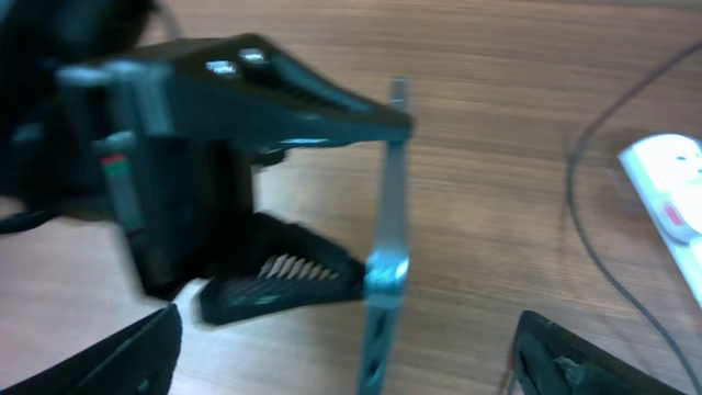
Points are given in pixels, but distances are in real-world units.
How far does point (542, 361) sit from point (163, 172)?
About 12.3cm
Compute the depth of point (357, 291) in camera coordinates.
About 15.7cm
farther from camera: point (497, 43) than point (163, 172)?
Yes
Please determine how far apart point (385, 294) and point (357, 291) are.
About 7.5cm
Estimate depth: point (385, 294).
About 8.5cm
